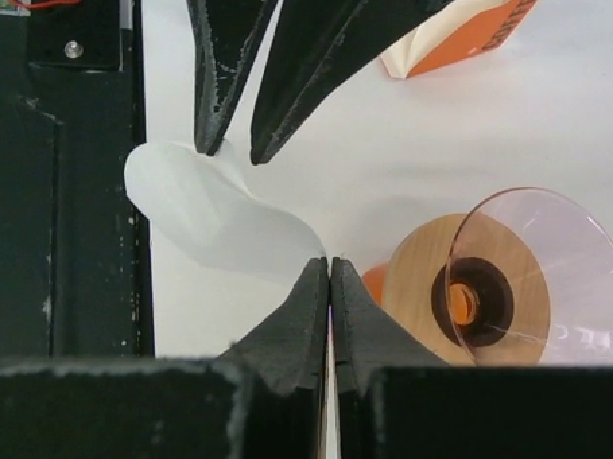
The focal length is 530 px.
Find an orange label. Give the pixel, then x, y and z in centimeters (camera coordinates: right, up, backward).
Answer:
[477,16], at (15.7, 19.6, -46.8)

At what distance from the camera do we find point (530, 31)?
23.14 inches

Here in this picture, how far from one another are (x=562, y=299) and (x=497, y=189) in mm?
219

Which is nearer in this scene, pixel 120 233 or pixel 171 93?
pixel 120 233

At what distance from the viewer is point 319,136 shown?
1.626 ft

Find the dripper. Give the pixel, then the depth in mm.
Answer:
(544, 273), 351 mm

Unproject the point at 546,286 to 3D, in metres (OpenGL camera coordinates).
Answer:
(0.163, -0.039, -0.351)

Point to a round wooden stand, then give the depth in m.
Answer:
(416, 280), 0.335 m

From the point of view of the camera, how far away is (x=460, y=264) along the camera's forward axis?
1.149 feet

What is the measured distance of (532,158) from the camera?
1.799 feet

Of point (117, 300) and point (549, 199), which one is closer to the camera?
point (549, 199)

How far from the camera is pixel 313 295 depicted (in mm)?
111

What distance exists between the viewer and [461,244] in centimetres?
34.5

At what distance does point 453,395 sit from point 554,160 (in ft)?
1.93

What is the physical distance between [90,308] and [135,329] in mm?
37

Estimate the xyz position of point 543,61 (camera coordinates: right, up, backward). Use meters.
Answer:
(0.273, 0.194, -0.583)

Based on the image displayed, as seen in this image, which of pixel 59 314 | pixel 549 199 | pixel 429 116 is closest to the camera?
pixel 549 199

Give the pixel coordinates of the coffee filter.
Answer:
(200, 213)

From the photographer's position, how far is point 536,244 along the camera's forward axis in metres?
0.34

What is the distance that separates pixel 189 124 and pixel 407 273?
247 mm

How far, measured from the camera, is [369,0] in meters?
0.10
